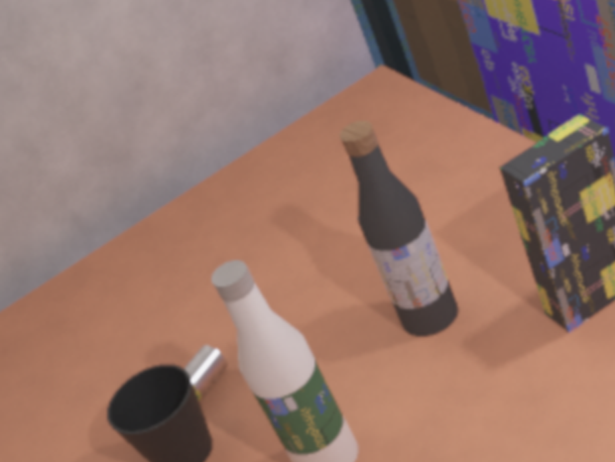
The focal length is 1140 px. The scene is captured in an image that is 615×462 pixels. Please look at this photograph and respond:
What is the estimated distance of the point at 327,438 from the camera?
986 millimetres

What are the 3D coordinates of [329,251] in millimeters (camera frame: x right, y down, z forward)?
(25, 23, 1272)

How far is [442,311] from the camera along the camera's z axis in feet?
3.597

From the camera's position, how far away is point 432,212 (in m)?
1.259

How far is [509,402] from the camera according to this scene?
1.006m

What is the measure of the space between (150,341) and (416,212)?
0.380m

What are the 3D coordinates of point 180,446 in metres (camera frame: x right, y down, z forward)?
(-0.117, 0.200, 1.055)

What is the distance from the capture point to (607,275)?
1.034 metres

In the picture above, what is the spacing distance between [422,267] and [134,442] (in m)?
0.311

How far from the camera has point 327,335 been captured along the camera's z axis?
1.163 m

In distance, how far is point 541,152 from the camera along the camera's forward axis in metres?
0.964

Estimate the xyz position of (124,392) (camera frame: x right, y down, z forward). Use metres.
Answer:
(-0.174, 0.154, 1.089)

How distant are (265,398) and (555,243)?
0.286m

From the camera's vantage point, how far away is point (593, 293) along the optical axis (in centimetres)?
103.6

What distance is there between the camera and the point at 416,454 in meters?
0.999
